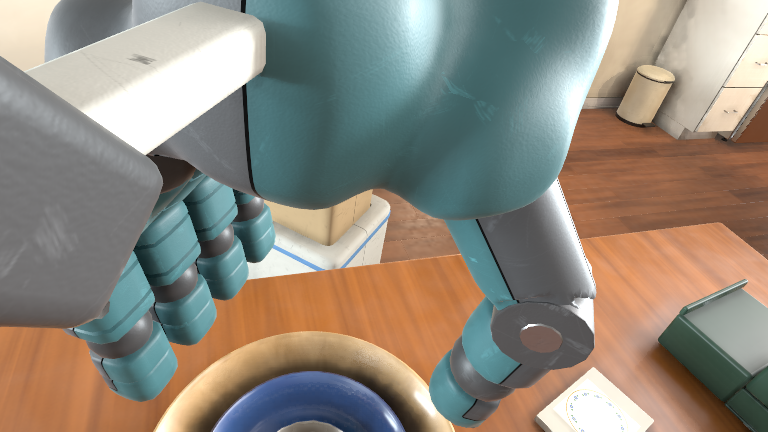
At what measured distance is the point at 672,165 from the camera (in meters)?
2.991

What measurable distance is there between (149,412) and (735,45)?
143.49 inches

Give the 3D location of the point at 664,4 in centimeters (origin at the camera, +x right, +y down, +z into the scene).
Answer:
(187.9, -141.7, 313.7)

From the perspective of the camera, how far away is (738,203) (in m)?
2.735

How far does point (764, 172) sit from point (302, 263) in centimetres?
346.0

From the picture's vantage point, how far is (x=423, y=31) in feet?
0.251

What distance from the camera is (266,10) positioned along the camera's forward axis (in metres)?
0.063

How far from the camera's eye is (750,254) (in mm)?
634

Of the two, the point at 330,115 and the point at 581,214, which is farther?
the point at 581,214

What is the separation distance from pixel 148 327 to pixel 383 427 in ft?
0.718

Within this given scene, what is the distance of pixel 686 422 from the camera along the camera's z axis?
0.420 m

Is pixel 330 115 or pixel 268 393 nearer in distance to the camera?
pixel 330 115

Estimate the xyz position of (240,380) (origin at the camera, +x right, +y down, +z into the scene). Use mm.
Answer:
(-108, 123, 351)

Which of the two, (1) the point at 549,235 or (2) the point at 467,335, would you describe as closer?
(1) the point at 549,235

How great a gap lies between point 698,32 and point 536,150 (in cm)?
382.8

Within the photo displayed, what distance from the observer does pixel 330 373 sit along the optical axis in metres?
0.355

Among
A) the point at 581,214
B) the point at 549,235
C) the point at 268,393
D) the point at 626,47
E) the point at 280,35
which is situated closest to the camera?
the point at 280,35

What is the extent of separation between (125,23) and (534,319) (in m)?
0.129

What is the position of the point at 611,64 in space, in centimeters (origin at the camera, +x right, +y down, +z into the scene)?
(161.8, -107.8, 333.2)

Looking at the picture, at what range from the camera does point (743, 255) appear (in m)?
0.630

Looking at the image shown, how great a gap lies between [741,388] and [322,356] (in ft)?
1.243

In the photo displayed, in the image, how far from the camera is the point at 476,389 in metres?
0.177

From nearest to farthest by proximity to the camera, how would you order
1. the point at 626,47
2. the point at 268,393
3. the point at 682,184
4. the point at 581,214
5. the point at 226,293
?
the point at 226,293 → the point at 268,393 → the point at 581,214 → the point at 682,184 → the point at 626,47
